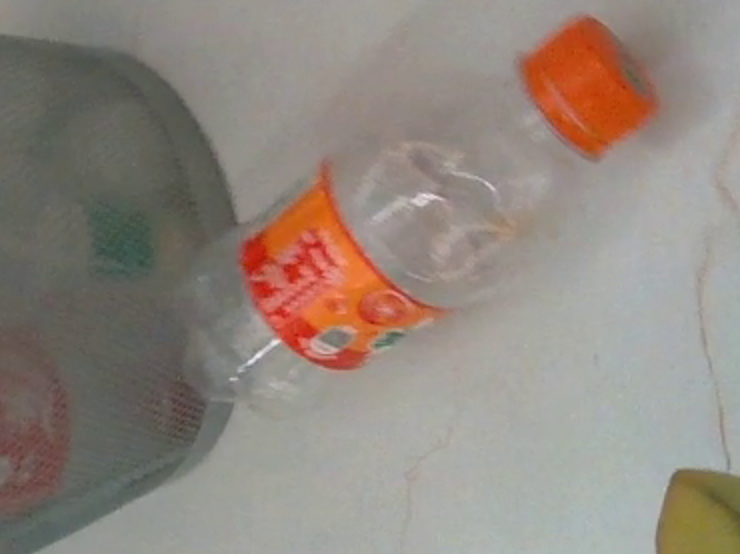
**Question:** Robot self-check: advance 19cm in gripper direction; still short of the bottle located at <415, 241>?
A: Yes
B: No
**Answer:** B: No

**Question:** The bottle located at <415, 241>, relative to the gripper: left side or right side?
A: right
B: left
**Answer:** A: right

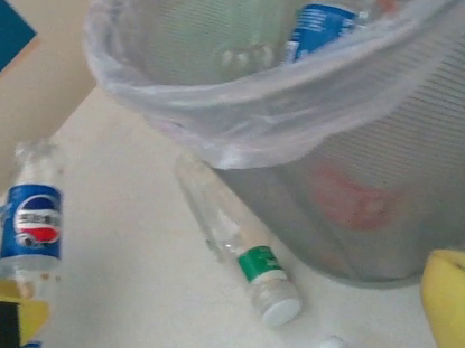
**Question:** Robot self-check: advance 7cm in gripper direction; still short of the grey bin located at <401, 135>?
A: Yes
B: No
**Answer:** A: Yes

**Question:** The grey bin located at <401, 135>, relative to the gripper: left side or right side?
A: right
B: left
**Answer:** A: right

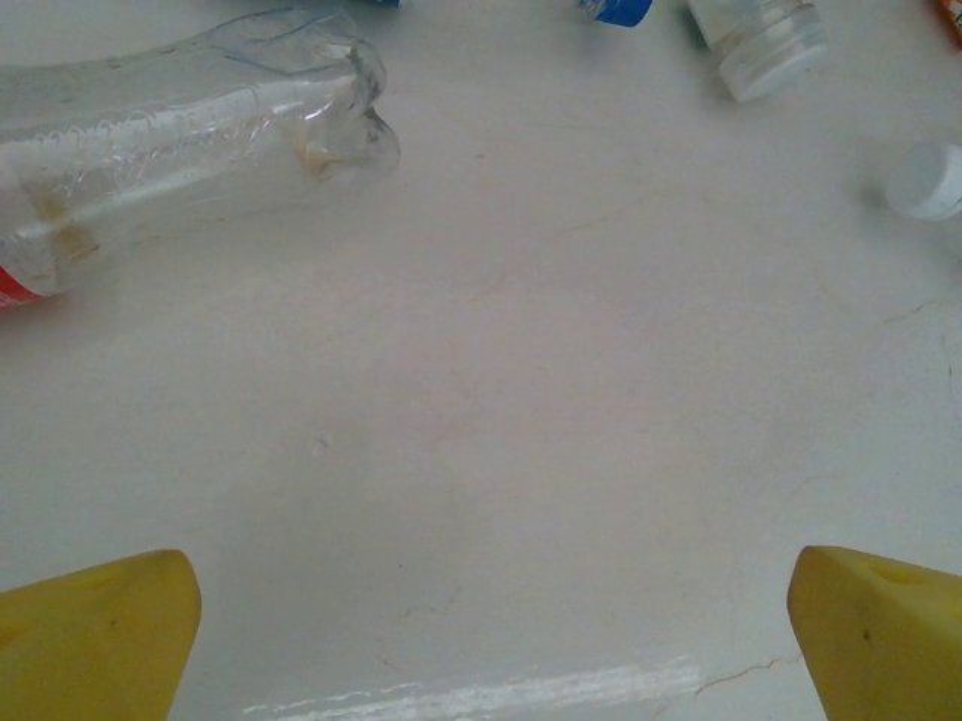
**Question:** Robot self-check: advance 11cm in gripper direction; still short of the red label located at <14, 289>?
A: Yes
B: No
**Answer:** B: No

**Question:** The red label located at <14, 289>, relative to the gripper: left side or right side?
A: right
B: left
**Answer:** B: left

